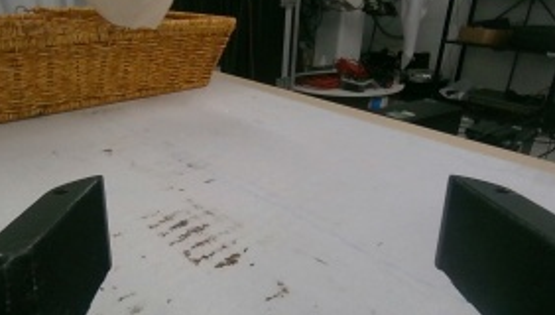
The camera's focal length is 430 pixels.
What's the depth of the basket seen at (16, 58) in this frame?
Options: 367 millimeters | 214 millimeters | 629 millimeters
367 millimeters
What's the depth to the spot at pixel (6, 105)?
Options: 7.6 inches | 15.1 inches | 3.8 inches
15.1 inches
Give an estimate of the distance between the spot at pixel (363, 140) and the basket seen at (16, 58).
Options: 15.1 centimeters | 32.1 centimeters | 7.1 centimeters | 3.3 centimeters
32.1 centimeters
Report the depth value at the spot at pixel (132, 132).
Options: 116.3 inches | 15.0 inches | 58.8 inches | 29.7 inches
15.0 inches
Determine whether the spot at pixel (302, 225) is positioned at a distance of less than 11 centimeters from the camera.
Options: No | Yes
No
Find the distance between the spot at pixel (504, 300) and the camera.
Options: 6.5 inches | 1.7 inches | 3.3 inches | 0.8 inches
3.3 inches
